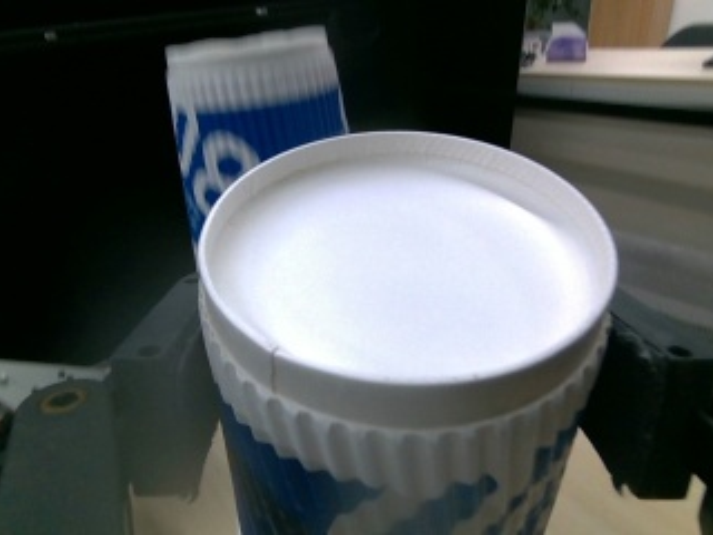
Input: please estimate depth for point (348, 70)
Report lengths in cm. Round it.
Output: 130 cm
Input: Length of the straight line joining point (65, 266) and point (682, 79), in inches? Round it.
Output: 65 in
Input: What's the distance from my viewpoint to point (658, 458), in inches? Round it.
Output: 3 in
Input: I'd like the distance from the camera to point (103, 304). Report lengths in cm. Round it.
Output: 123 cm
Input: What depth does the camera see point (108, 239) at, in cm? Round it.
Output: 117 cm
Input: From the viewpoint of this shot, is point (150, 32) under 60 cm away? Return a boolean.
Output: false
